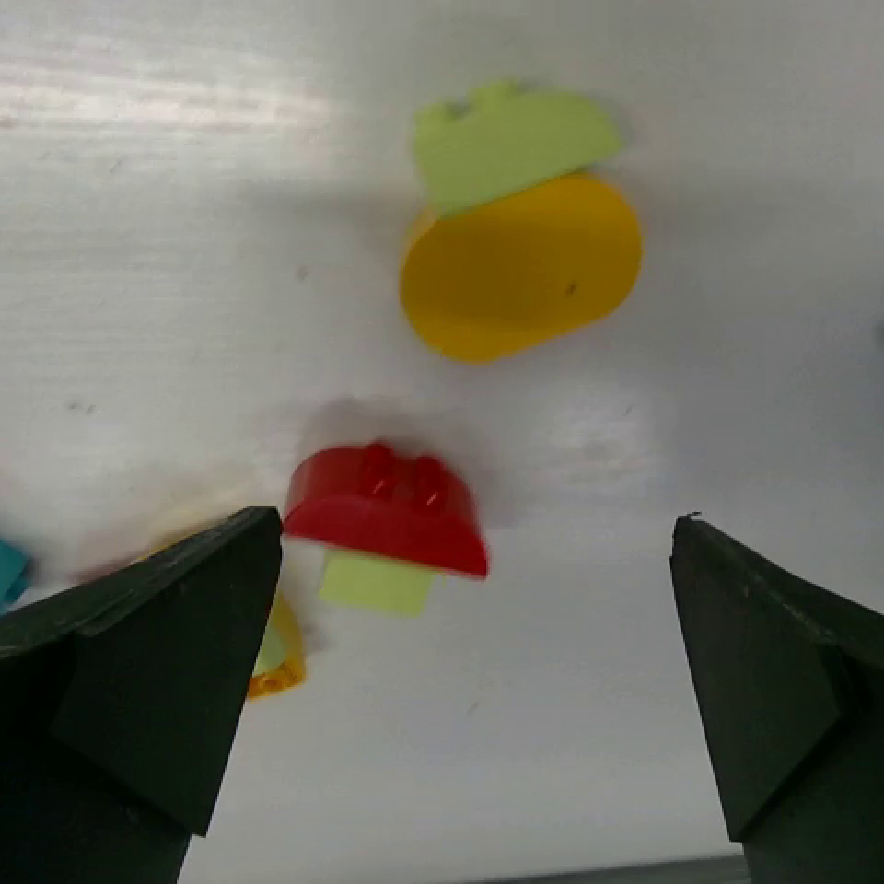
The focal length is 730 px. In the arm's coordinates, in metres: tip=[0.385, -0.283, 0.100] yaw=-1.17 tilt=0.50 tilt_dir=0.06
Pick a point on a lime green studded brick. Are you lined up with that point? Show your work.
Lime green studded brick: at (514, 137)
Spot straight below the gripper: (434, 392)
Offset right in the image ≈ 0.018 m
Offset up in the image ≈ 0.074 m
Image right, in the arm's axes = (cos(yaw), sin(yaw)) = (cos(-1.17), sin(-1.17)) = (0.390, -0.921)
Image up, in the arm's axes = (-sin(yaw), cos(yaw)) = (0.921, 0.390)
Move = offset right × image right + offset up × image up = 0.018 × (0.390, -0.921) + 0.074 × (0.921, 0.390) = (0.075, 0.012) m
Goal = tip + move = (0.385, -0.283) + (0.075, 0.012) = (0.460, -0.271) m
Distance to move = √(0.075² + 0.012²) = 0.076 m
Lined up (within 0.02 m)? 0.076 ≥ 0.02, so no
